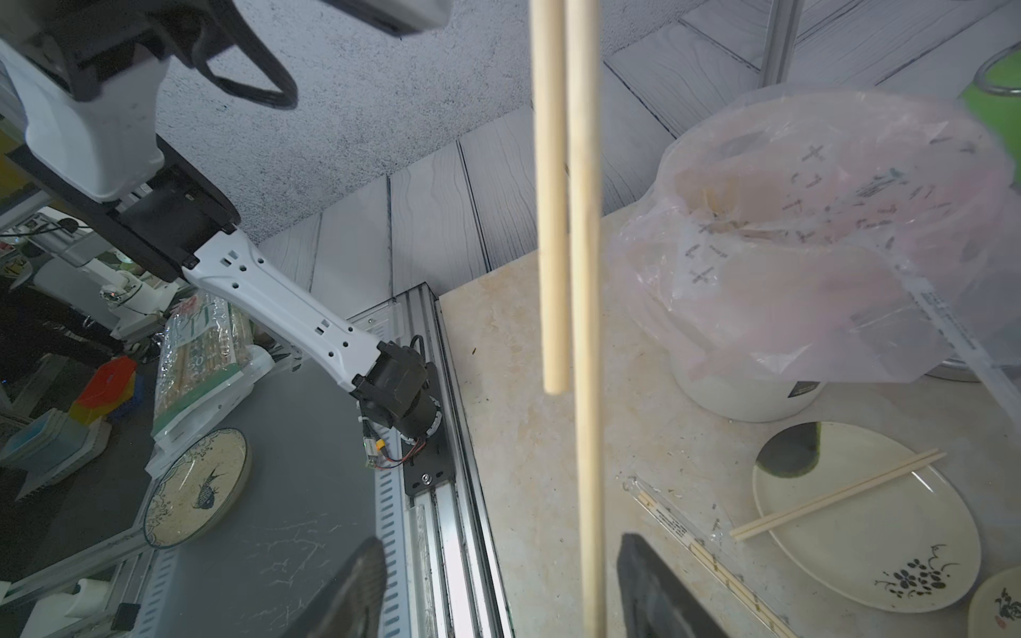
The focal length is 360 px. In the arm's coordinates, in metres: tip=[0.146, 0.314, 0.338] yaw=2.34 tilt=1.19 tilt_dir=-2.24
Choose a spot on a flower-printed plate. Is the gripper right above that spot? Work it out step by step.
Flower-printed plate: pixel (884, 553)
Going straight down, the gripper lands at: (611, 632)
Offset right in the picture ≈ 0.234 m
Offset up in the picture ≈ 0.048 m
Picture right, in the arm's axes = (cos(yaw), sin(yaw)) = (cos(2.34), sin(2.34)) = (-0.696, 0.718)
Picture up, in the arm's axes = (-sin(yaw), cos(yaw)) = (-0.718, -0.696)
Move = offset right × picture right + offset up × picture up = 0.234 × (-0.696, 0.718) + 0.048 × (-0.718, -0.696) = (-0.197, 0.135) m
New position = tip + move = (0.146, 0.314) + (-0.197, 0.135) = (-0.051, 0.449) m
Distance to move = √((-0.197)² + 0.135²) = 0.239 m
Lined up (within 0.02 m)? 0.239 ≥ 0.02, so no
